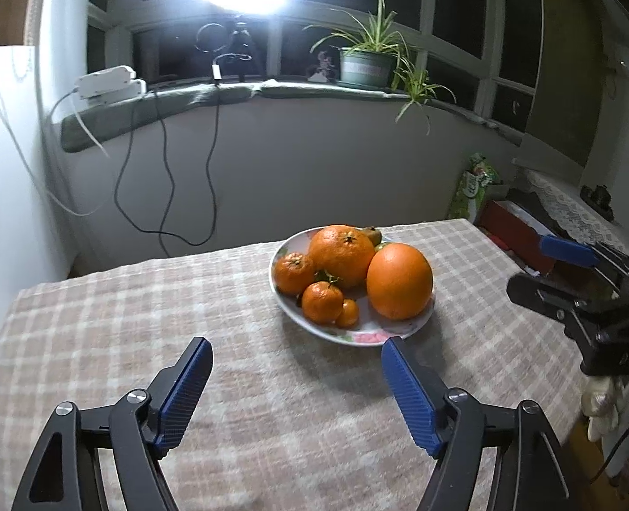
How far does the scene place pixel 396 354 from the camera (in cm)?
10.1

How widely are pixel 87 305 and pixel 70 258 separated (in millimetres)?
372

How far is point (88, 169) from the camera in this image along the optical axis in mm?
410

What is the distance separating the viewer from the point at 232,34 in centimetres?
49.0

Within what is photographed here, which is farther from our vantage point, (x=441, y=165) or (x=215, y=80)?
(x=441, y=165)

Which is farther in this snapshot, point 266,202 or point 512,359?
point 266,202

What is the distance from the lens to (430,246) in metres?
0.412

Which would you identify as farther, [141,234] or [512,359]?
[141,234]

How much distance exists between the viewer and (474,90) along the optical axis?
156.5 centimetres

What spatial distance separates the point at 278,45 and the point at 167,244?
107.2 cm

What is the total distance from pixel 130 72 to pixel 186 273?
44.1 centimetres

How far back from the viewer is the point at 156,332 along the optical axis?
236 mm

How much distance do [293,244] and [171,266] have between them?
0.519 ft

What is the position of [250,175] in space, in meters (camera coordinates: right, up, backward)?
(-0.142, 0.182, -0.593)

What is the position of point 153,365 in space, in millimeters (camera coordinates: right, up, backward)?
(-147, -100, -207)

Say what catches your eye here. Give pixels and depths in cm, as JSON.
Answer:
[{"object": "flowered white plate", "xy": [360, 337], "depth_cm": 23.2}, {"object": "checked tablecloth", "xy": [212, 418], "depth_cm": 18.1}]

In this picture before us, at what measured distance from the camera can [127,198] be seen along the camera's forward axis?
47.8cm

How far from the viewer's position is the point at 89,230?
48.0 cm
